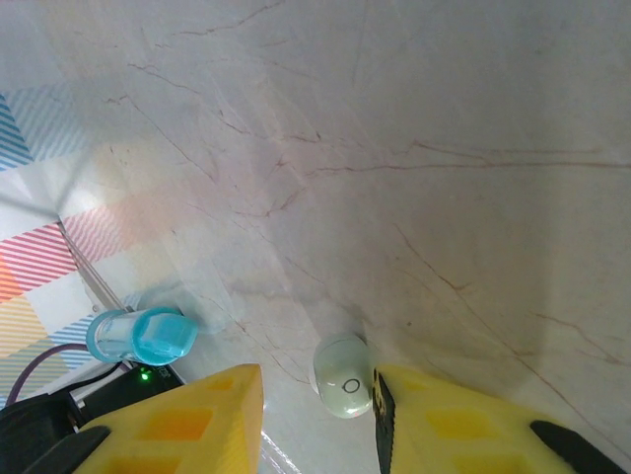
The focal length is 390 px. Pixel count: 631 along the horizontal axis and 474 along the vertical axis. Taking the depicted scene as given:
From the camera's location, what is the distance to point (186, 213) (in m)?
0.15

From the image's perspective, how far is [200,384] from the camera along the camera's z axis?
0.257 ft

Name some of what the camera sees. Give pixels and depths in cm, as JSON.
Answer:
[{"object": "earbud", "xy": [344, 376], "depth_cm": 9.3}]

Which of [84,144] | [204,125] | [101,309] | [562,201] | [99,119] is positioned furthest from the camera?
[101,309]

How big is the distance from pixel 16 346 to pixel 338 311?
65.1 centimetres

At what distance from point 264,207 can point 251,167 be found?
0.01 metres

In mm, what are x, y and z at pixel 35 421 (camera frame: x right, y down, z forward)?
(-214, 142, 299)

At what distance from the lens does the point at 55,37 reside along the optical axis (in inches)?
7.30

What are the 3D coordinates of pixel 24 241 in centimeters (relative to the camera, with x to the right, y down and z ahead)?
(-38.9, 0.4, 52.0)

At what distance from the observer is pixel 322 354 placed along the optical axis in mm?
100

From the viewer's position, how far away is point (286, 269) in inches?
4.48

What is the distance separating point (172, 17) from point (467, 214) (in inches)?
3.64

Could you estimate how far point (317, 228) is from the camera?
94 mm

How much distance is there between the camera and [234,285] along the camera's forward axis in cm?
14.9

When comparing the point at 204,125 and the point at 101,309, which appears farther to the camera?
the point at 101,309

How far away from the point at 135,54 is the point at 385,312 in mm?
116

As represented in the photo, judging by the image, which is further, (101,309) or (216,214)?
(101,309)

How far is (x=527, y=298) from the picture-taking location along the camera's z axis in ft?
0.20
